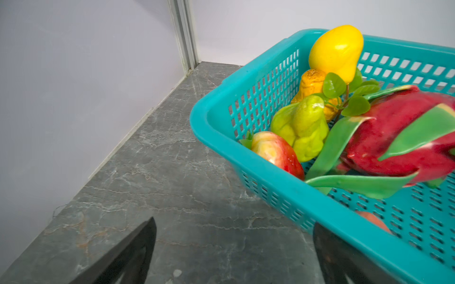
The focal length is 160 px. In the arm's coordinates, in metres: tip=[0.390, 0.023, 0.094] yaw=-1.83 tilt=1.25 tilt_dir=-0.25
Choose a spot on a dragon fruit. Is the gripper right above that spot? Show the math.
Dragon fruit: pixel (398, 137)
Spot straight below the gripper: (231, 261)
Gap right in the picture ~ 0.137 m
Gap up in the picture ~ 0.060 m
Picture right, in the arm's axes = (cos(yaw), sin(yaw)) = (cos(-1.83), sin(-1.83)) = (-0.256, -0.967)
Picture up, in the arm's axes = (-sin(yaw), cos(yaw)) = (0.967, -0.256)
Move = gap right * picture right + gap up * picture up = 0.137 * (-0.256, -0.967) + 0.060 * (0.967, -0.256) = (0.023, -0.148) m
Goal = tip + move = (0.390, 0.023) + (0.023, -0.148) = (0.413, -0.125) m
Distance to move = sqrt(0.023**2 + (-0.148)**2) = 0.150 m
Lined up (within 0.02 m)? 0.150 >= 0.02, so no
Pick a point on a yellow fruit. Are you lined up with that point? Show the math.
Yellow fruit: pixel (336, 52)
Spot straight below the gripper: (231, 261)
Gap right in the picture ~ 0.114 m
Gap up in the picture ~ 0.146 m
Picture right, in the arm's axes = (cos(yaw), sin(yaw)) = (cos(-1.83), sin(-1.83)) = (-0.256, -0.967)
Picture up, in the arm's axes = (-sin(yaw), cos(yaw)) = (0.967, -0.256)
Move = gap right * picture right + gap up * picture up = 0.114 * (-0.256, -0.967) + 0.146 * (0.967, -0.256) = (0.112, -0.148) m
Goal = tip + move = (0.390, 0.023) + (0.112, -0.148) = (0.502, -0.125) m
Distance to move = sqrt(0.112**2 + (-0.148)**2) = 0.186 m
Lined up (within 0.02 m)? 0.186 >= 0.02, so no
